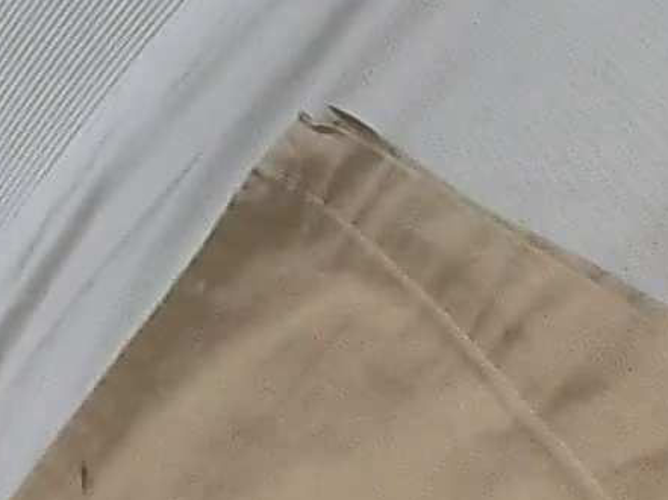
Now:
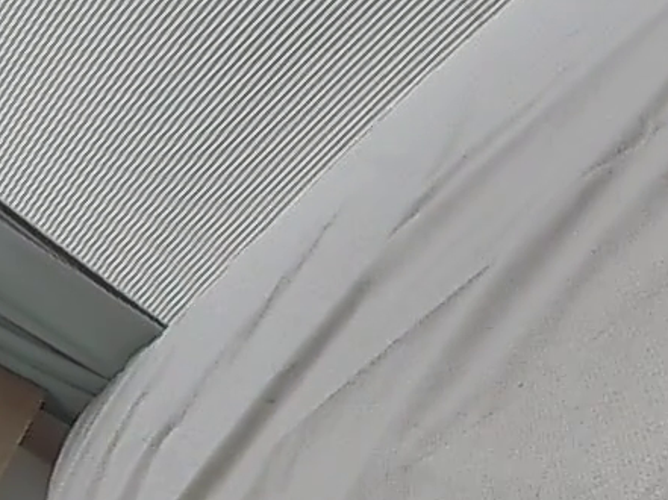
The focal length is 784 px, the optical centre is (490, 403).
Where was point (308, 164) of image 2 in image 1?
[111, 79]
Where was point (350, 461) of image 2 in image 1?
[40, 428]
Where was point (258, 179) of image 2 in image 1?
[56, 101]
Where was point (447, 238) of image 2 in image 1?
[193, 114]
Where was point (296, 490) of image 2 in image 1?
out of view
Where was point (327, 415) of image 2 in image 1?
[37, 366]
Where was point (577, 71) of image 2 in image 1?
out of view
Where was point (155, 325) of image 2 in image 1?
out of view
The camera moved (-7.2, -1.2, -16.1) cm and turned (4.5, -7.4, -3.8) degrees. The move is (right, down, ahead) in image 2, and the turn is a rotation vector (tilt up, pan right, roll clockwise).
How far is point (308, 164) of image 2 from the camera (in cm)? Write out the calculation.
Match in image 1: (111, 79)
Lens distortion: too large to triangulate
Estimated depth ≈ 127.9 cm
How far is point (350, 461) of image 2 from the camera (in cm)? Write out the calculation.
Match in image 1: (40, 428)
Lens distortion: too large to triangulate
Estimated depth ≈ 51.8 cm
